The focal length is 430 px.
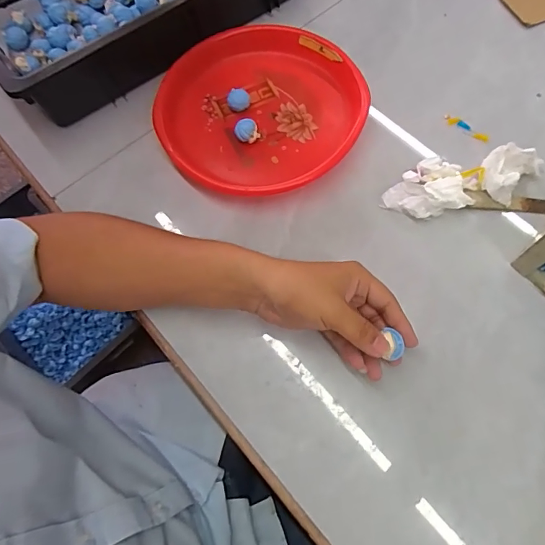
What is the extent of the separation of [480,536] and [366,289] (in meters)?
0.223

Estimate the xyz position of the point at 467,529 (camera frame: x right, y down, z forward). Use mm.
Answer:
(165, 213, 373)

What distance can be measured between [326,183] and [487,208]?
18.4 centimetres

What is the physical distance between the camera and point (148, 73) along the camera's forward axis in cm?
55.0

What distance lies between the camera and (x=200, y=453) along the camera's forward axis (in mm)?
540

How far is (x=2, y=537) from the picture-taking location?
27.8 cm

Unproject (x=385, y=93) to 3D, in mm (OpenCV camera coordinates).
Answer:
(154, -244, 551)

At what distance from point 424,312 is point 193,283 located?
236 millimetres

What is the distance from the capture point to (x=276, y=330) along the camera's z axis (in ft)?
1.454

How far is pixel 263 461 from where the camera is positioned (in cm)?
41.6

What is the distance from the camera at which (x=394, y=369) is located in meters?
0.428

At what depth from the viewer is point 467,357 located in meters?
0.422

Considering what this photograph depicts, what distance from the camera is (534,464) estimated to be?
0.381 meters

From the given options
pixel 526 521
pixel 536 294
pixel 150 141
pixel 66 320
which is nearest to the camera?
pixel 526 521

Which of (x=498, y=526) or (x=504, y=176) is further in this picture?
(x=504, y=176)

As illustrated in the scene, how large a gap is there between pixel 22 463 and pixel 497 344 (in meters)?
0.406

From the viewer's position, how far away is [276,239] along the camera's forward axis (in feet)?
1.613

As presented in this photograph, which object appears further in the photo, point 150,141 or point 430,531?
point 150,141

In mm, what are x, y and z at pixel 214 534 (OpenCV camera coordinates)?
(-58, 278, 505)

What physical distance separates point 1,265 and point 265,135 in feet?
1.001

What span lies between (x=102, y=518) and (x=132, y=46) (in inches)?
18.89

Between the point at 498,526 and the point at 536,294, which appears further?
the point at 536,294

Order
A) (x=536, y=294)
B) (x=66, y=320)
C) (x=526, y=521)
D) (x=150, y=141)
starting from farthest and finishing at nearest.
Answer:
(x=66, y=320)
(x=150, y=141)
(x=536, y=294)
(x=526, y=521)
